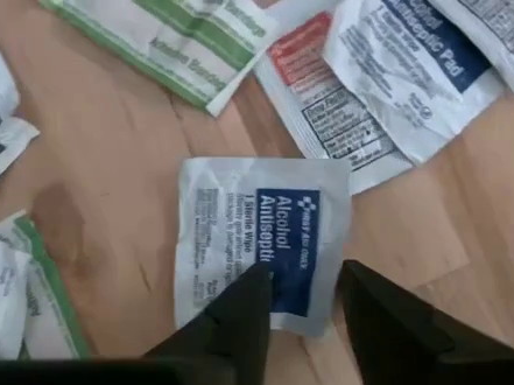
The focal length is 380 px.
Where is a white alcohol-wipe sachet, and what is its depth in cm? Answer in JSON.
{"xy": [263, 205], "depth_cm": 11.0}
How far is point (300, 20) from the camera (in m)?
0.11
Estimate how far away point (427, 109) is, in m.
0.11
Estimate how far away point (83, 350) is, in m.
0.11
